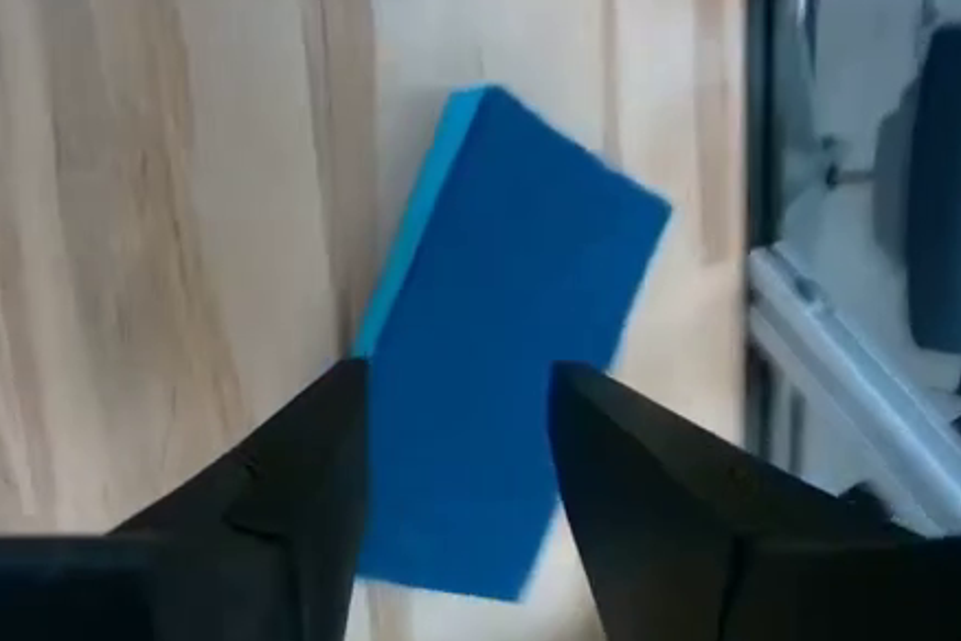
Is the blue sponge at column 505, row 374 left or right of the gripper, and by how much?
11 millimetres right
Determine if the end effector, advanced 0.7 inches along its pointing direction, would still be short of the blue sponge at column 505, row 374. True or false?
True
